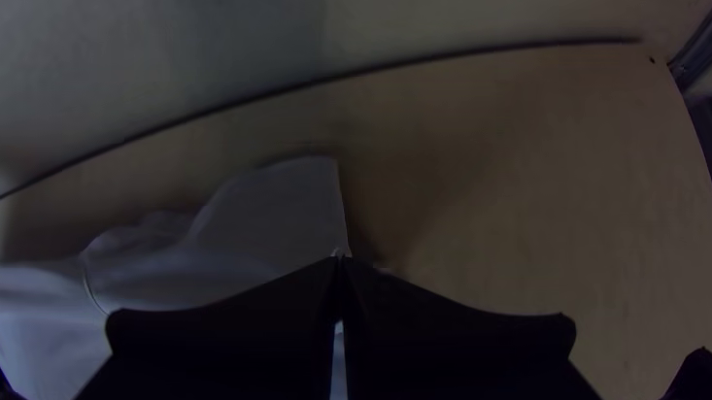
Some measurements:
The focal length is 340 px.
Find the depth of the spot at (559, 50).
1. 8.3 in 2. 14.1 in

1

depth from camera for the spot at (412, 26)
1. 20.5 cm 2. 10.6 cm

1

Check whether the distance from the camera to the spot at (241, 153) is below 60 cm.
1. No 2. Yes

2

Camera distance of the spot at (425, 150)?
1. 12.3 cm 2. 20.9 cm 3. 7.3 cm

2

